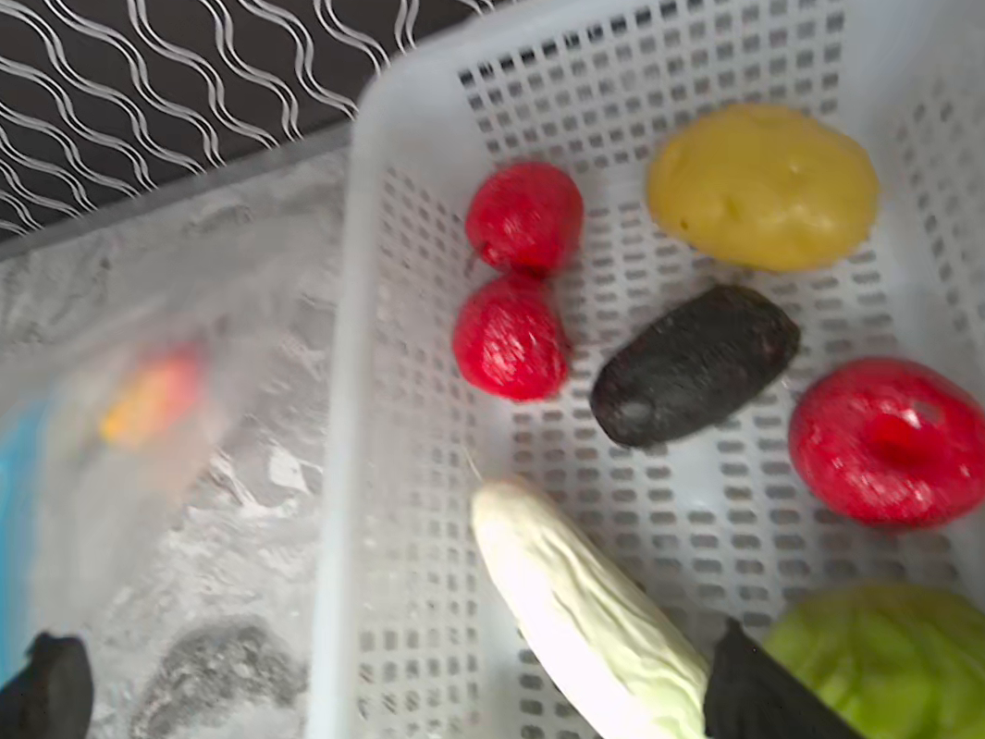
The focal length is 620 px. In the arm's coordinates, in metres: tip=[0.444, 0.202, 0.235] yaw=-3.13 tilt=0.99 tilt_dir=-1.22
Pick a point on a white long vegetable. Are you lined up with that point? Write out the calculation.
White long vegetable: pixel (621, 659)
Spot straight below the gripper: (601, 645)
Offset right in the image ≈ 0.006 m
Offset up in the image ≈ -0.005 m
Image right, in the arm's axes = (cos(yaw), sin(yaw)) = (cos(-3.13), sin(-3.13)) = (-1.000, -0.012)
Image up, in the arm's axes = (-sin(yaw), cos(yaw)) = (0.012, -1.000)
Move = offset right × image right + offset up × image up = 0.006 × (-1.000, -0.012) + (-0.005) × (0.012, -1.000) = (-0.006, 0.005) m
New position = tip + move = (0.444, 0.202) + (-0.006, 0.005) = (0.438, 0.207) m
Distance to move = √((-0.006)² + 0.005²) = 0.008 m
Lined up (within 0.02 m)? 0.008 < 0.02, so yes
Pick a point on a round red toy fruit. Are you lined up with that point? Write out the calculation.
Round red toy fruit: pixel (892, 436)
Spot straight below the gripper: (601, 645)
Offset right in the image ≈ 0.108 m
Offset up in the image ≈ 0.061 m
Image right, in the arm's axes = (cos(yaw), sin(yaw)) = (cos(-3.13), sin(-3.13)) = (-1.000, -0.012)
Image up, in the arm's axes = (-sin(yaw), cos(yaw)) = (0.012, -1.000)
Move = offset right × image right + offset up × image up = 0.108 × (-1.000, -0.012) + 0.061 × (0.012, -1.000) = (-0.107, -0.062) m
New position = tip + move = (0.444, 0.202) + (-0.107, -0.062) = (0.337, 0.140) m
Distance to move = √((-0.107)² + (-0.062)²) = 0.124 m
Lined up (within 0.02 m)? 0.124 ≥ 0.02, so no
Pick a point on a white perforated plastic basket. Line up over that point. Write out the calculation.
White perforated plastic basket: pixel (910, 7)
Spot straight below the gripper: (601, 645)
Offset right in the image ≈ 0.154 m
Offset up in the image ≈ 0.212 m
Image right, in the arm's axes = (cos(yaw), sin(yaw)) = (cos(-3.13), sin(-3.13)) = (-1.000, -0.012)
Image up, in the arm's axes = (-sin(yaw), cos(yaw)) = (0.012, -1.000)
Move = offset right × image right + offset up × image up = 0.154 × (-1.000, -0.012) + 0.212 × (0.012, -1.000) = (-0.151, -0.214) m
New position = tip + move = (0.444, 0.202) + (-0.151, -0.214) = (0.293, -0.012) m
Distance to move = √((-0.151)² + (-0.214)²) = 0.262 m
Lined up before moving (within 0.02 m)? 0.262 ≥ 0.02, so no
